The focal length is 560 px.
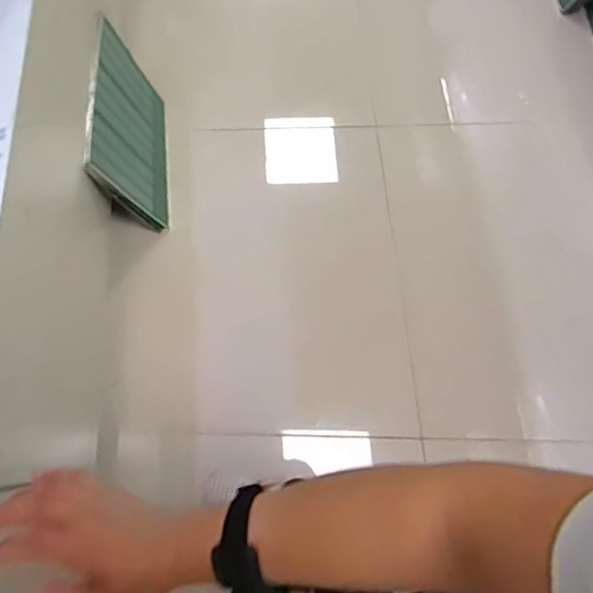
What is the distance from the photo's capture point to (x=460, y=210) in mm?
1574

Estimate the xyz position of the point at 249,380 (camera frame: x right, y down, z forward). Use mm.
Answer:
(-136, 212, 1569)

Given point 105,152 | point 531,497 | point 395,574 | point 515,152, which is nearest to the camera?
point 531,497

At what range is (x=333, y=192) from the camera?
61.88 inches

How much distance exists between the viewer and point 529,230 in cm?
156.4

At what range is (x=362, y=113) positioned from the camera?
1.556 metres

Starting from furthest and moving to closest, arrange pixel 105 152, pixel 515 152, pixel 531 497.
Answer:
1. pixel 515 152
2. pixel 105 152
3. pixel 531 497

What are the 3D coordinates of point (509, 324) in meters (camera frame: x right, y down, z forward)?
(0.527, 0.050, 1.602)

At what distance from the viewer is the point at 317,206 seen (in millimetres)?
1590

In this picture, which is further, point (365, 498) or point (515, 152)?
point (515, 152)

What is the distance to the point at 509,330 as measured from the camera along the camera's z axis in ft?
5.260

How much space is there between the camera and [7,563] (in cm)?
43.2

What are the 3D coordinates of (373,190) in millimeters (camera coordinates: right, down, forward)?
(206, -299, 1569)

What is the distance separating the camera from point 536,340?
62.83 inches

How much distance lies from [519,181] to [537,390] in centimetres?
51.8

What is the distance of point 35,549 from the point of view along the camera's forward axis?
0.432m

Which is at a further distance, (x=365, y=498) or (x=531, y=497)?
(x=365, y=498)

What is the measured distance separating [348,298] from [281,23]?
94.1 cm

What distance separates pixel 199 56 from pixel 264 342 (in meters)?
1.003

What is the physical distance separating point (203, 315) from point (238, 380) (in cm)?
19.4

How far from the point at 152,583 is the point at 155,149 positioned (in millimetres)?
1178

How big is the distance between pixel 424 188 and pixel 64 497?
129.1cm
